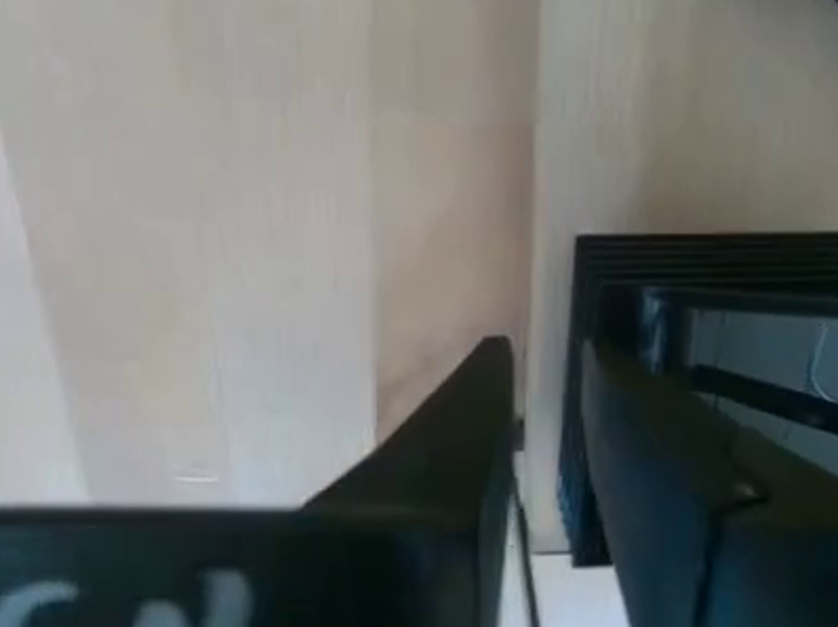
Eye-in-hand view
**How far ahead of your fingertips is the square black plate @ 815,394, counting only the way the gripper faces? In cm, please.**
1.1 cm

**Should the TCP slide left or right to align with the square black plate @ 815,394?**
Right

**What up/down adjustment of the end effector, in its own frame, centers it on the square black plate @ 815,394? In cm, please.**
Down 1.0 cm

